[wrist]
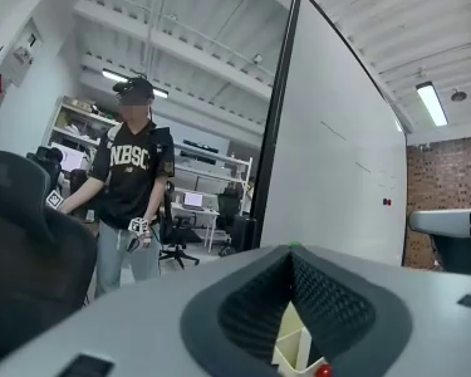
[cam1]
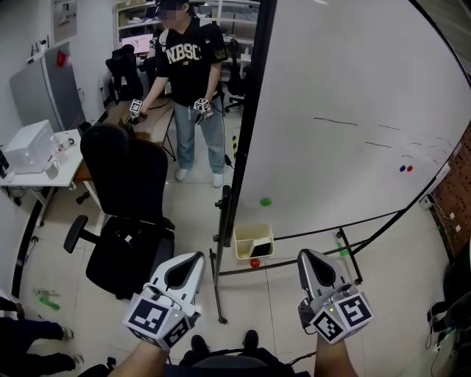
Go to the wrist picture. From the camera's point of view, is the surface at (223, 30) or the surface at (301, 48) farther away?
the surface at (223, 30)
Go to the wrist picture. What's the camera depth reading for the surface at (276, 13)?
1.47 m
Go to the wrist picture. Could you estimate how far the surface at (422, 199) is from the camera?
2.51 m
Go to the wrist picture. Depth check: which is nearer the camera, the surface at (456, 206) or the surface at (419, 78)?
the surface at (419, 78)
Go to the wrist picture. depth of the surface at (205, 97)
4.05 m
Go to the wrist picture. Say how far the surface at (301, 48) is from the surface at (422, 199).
4.02 m
